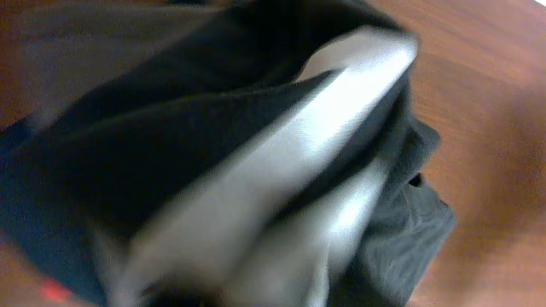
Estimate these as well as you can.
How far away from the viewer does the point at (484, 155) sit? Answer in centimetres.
41.4 centimetres

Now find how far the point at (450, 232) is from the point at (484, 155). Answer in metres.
0.130 metres

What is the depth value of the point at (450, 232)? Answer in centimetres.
39.1 centimetres

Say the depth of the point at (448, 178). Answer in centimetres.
38.8 centimetres

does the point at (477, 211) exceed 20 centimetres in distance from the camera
Yes

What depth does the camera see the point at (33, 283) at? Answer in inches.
8.9 inches

